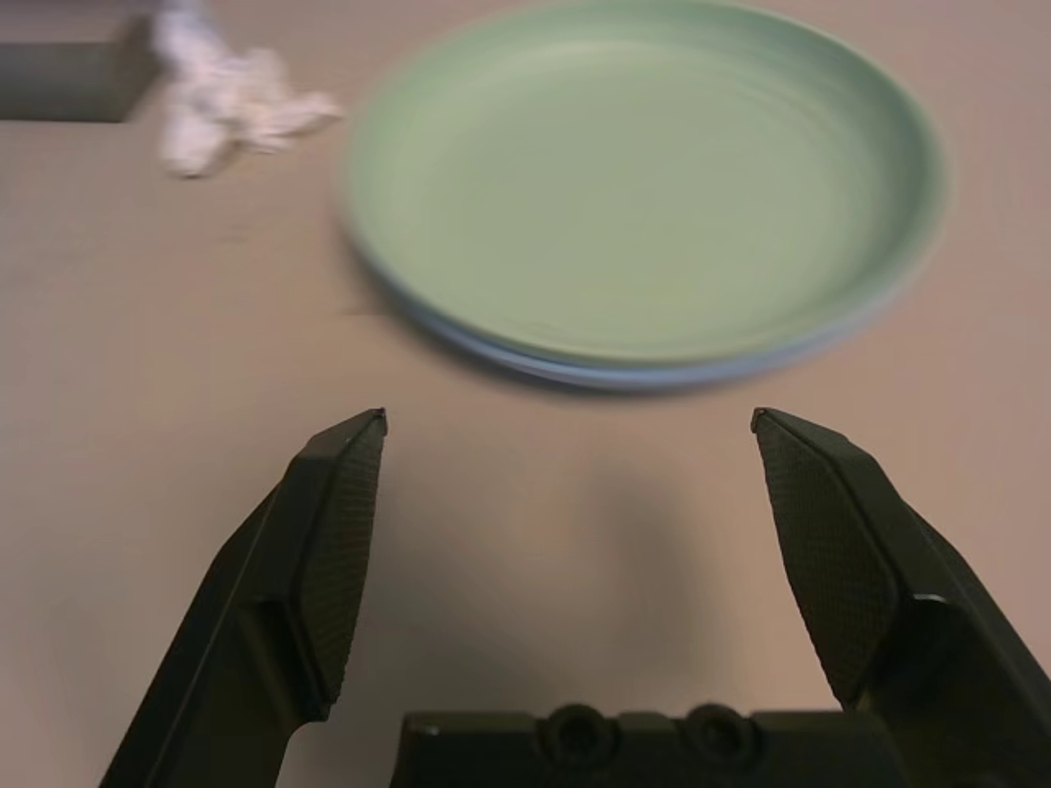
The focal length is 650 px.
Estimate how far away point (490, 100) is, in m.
0.266
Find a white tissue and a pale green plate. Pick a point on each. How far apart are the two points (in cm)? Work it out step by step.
White tissue: at (232, 99), depth ~ 28.0 cm
Pale green plate: at (608, 181), depth ~ 24.0 cm
Gap in the image plane ~ 16.6 cm
Depth gap = 28.0 - 24.0 = 4.0 cm
Distance = sqrt(gap in the image plane**2 + depth gap**2) = sqrt(16.6**2 + 4.0**2) = 17.1 cm
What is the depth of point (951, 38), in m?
0.270
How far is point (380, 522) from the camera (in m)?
0.186
